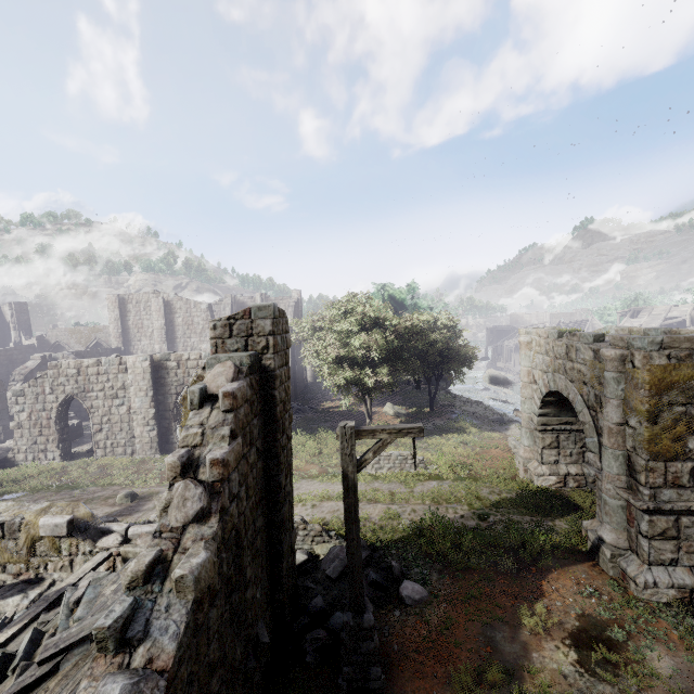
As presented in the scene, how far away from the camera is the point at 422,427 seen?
20.5ft

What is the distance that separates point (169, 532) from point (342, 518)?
851 cm

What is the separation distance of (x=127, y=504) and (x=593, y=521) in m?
16.8

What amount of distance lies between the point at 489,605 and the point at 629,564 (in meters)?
3.60

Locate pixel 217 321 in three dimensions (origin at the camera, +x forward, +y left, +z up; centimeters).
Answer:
(697, 260, 51)

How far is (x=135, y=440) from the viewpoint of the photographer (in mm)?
20094

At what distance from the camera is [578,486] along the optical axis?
13.3 m

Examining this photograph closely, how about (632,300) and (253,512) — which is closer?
(253,512)

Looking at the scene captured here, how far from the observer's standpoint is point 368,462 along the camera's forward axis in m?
6.29

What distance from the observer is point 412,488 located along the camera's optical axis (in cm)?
1367

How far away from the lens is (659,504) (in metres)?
7.71

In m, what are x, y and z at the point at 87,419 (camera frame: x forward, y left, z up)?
(30.16, 22.57, -6.27)

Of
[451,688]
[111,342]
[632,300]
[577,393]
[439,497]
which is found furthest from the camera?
[632,300]

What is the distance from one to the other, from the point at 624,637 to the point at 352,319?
15322mm

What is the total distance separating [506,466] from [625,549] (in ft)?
21.8

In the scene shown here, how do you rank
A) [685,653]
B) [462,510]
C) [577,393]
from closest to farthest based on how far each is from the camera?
[685,653], [577,393], [462,510]

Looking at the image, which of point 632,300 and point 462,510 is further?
point 632,300

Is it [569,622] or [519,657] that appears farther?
[569,622]

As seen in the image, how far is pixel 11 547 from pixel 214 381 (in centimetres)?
693

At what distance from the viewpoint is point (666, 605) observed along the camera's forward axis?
7.71 meters

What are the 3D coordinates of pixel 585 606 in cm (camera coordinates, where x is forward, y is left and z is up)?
(767, -526, -574)

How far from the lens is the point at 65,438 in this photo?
20.3 meters

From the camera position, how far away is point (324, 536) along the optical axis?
1041 cm
